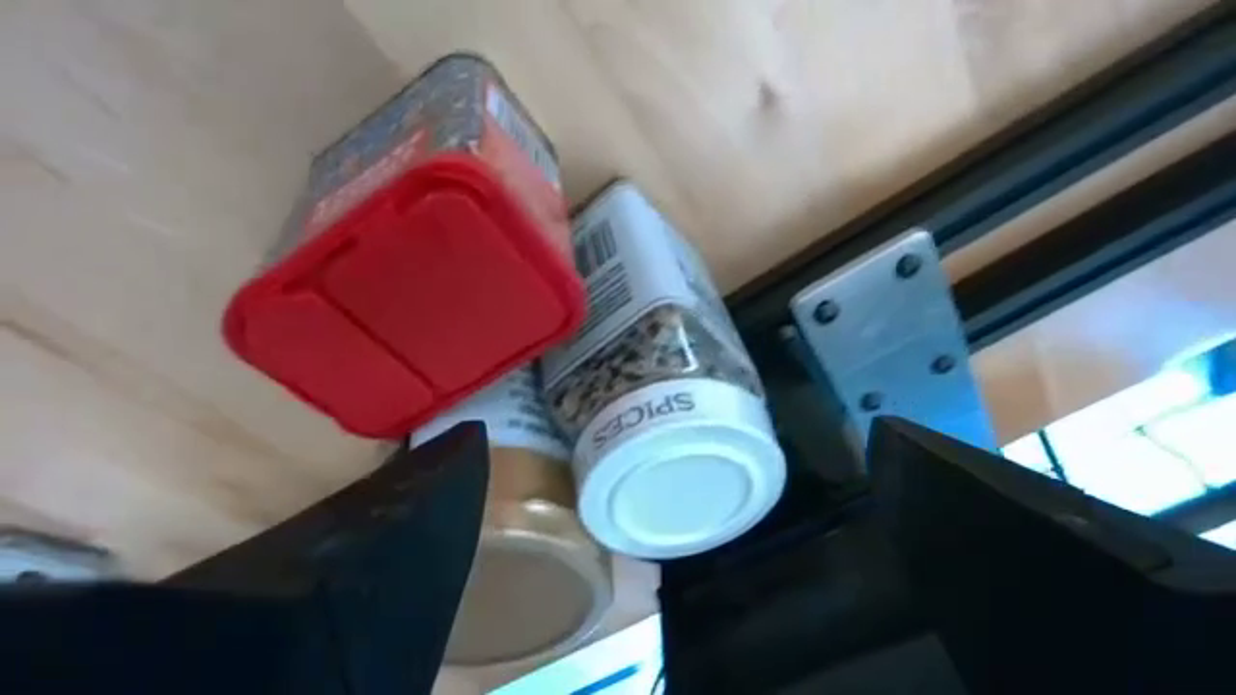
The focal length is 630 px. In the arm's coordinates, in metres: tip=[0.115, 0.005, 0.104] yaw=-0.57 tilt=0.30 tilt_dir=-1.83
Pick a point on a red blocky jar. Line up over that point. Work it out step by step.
Red blocky jar: pixel (404, 290)
Where the gripper would land: (638, 291)
Gap right in the picture ≈ -0.049 m
Gap up in the picture ≈ 0.017 m
Picture right, in the arm's axes = (cos(yaw), sin(yaw)) = (cos(-0.57), sin(-0.57)) = (0.842, -0.540)
Picture up, in the arm's axes = (-sin(yaw), cos(yaw)) = (0.540, 0.842)
Move = gap right × picture right + gap up × picture up = -0.049 × (0.842, -0.540) + 0.017 × (0.540, 0.842) = (-0.032, 0.041) m
New position = tip + move = (0.115, 0.005) + (-0.032, 0.041) = (0.083, 0.046) m
Distance to move = √((-0.032)² + 0.041²) = 0.052 m
Lined up before the move (within 0.02 m)? 0.052 ≥ 0.02, so no
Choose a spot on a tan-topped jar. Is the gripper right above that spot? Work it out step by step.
Tan-topped jar: pixel (514, 551)
Where the gripper would land: (638, 291)
Gap right in the picture ≈ -0.032 m
Gap up in the picture ≈ -0.035 m
Picture right, in the arm's axes = (cos(yaw), sin(yaw)) = (cos(-0.57), sin(-0.57)) = (0.842, -0.540)
Picture up, in the arm's axes = (-sin(yaw), cos(yaw)) = (0.540, 0.842)
Move = gap right × picture right + gap up × picture up = -0.032 × (0.842, -0.540) + (-0.035) × (0.540, 0.842) = (-0.046, -0.012) m
New position = tip + move = (0.115, 0.005) + (-0.046, -0.012) = (0.069, -0.007) m
Distance to move = √((-0.046)² + (-0.012)²) = 0.048 m
Lined up (within 0.02 m)? 0.048 ≥ 0.02, so no
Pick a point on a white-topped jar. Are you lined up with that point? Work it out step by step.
White-topped jar: pixel (674, 464)
Where the gripper would land: (638, 291)
Gap right in the picture ≈ 0.003 m
Gap up in the picture ≈ -0.015 m
Picture right, in the arm's axes = (cos(yaw), sin(yaw)) = (cos(-0.57), sin(-0.57)) = (0.842, -0.540)
Picture up, in the arm's axes = (-sin(yaw), cos(yaw)) = (0.540, 0.842)
Move = gap right × picture right + gap up × picture up = 0.003 × (0.842, -0.540) + (-0.015) × (0.540, 0.842) = (-0.006, -0.014) m
New position = tip + move = (0.115, 0.005) + (-0.006, -0.014) = (0.109, -0.009) m
Distance to move = √((-0.006)² + (-0.014)²) = 0.015 m
Lined up (within 0.02 m)? 0.015 < 0.02, so yes
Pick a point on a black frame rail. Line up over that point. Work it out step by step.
Black frame rail: pixel (1005, 213)
Where the gripper would land: (638, 291)
Gap right in the picture ≈ 0.130 m
Gap up in the picture ≈ -0.009 m, after correcting for the viewing angle (in raw pixels, the point is above the landing spot)
Picture right, in the arm's axes = (cos(yaw), sin(yaw)) = (cos(-0.57), sin(-0.57)) = (0.842, -0.540)
Picture up, in the arm's axes = (-sin(yaw), cos(yaw)) = (0.540, 0.842)
Move = gap right × picture right + gap up × picture up = 0.130 × (0.842, -0.540) + (-0.009) × (0.540, 0.842) = (0.105, -0.078) m
New position = tip + move = (0.115, 0.005) + (0.105, -0.078) = (0.220, -0.073) m
Distance to move = √(0.105² + (-0.078)²) = 0.131 m
Lined up before the move (within 0.02 m)? 0.131 ≥ 0.02, so no
